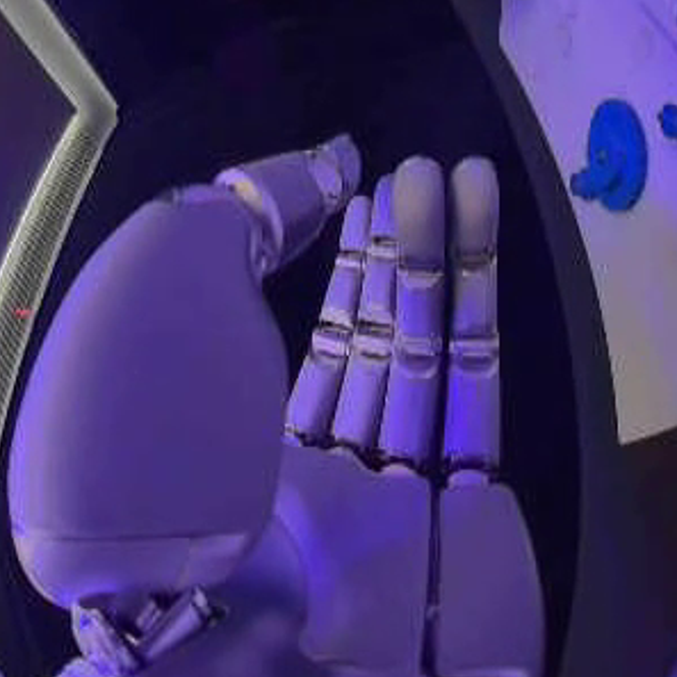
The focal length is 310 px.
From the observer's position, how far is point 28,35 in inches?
30.45

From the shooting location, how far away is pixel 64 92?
112.7 cm

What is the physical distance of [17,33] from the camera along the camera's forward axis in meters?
0.70

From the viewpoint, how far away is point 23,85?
0.85 metres

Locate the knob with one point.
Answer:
(609, 153)
